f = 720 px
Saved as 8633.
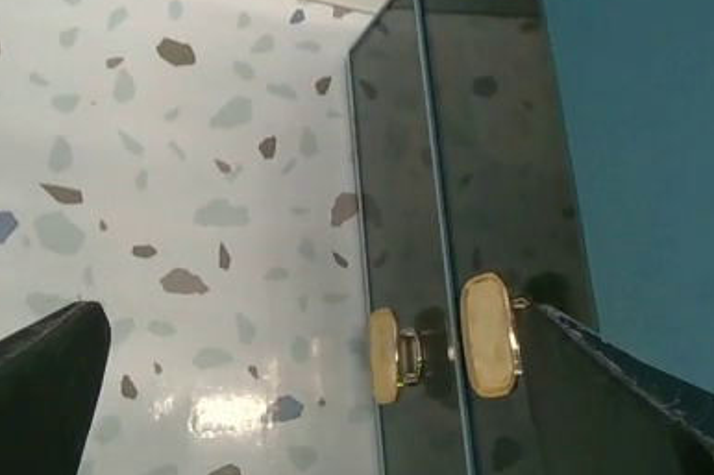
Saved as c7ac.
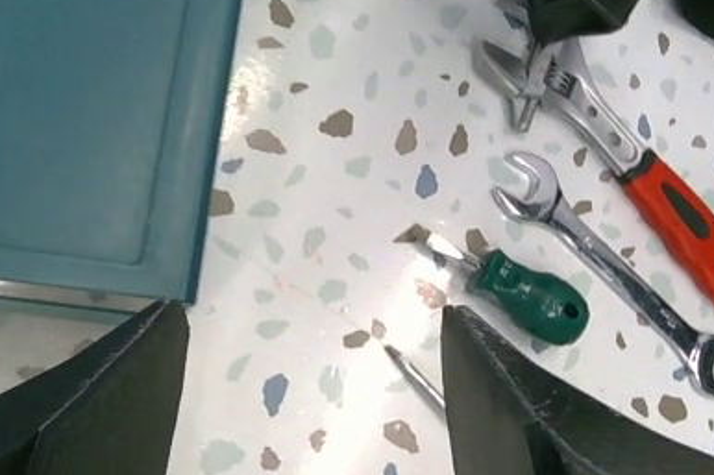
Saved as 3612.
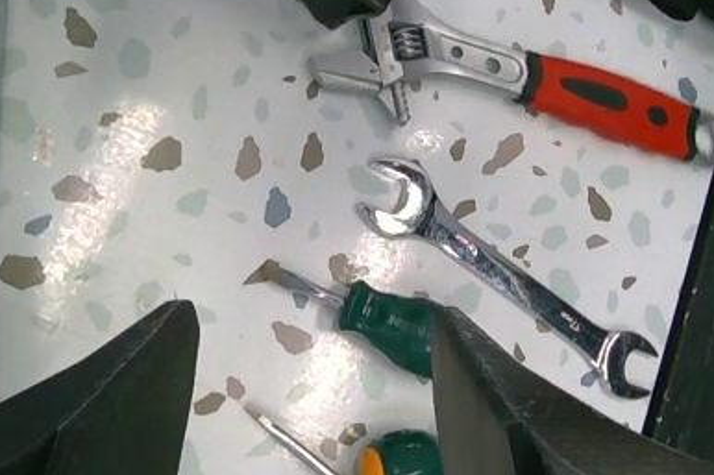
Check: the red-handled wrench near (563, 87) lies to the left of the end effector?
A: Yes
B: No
B

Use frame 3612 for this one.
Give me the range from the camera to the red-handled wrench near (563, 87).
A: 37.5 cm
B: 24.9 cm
A

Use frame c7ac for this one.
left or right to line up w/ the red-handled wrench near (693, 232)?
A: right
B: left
A

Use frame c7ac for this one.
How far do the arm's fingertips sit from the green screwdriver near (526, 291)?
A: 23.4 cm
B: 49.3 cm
A

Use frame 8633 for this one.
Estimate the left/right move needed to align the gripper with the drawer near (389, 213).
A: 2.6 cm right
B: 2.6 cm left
A

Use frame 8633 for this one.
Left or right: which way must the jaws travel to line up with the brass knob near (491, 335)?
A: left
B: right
B

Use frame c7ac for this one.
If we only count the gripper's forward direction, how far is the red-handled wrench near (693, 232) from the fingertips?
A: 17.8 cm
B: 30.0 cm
A

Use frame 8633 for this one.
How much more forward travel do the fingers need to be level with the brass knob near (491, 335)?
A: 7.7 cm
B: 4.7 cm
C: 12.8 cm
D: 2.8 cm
B

